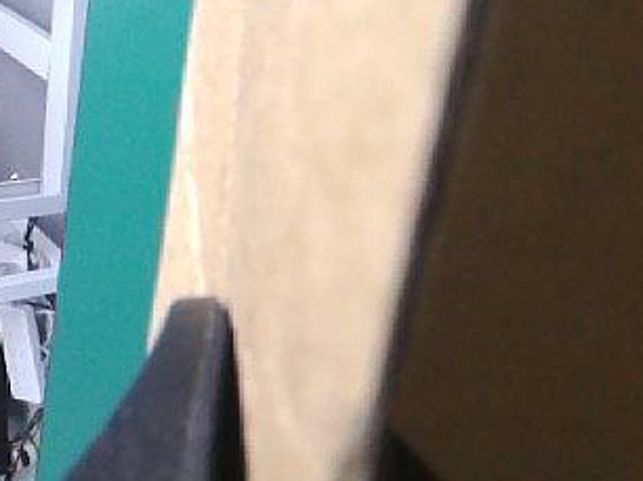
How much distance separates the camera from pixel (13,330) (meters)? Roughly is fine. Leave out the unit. 3.12
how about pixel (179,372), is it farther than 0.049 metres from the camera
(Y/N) Y.
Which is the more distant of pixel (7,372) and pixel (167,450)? pixel (7,372)
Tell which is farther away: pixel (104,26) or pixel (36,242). pixel (36,242)
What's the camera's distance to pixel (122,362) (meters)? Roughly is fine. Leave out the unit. 0.59
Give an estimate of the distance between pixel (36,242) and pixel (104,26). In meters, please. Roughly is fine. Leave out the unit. 2.93
